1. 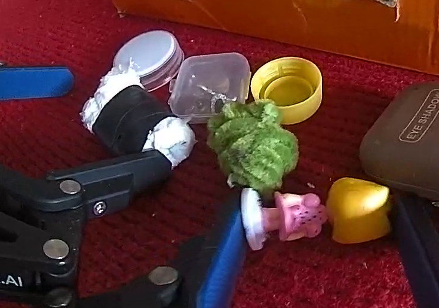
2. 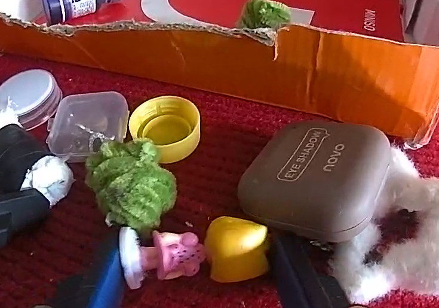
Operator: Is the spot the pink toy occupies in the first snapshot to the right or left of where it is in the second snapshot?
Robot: right
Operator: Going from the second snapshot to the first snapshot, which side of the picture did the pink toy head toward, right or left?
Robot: right
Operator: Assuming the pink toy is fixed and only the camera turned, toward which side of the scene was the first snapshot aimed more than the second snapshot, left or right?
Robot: left
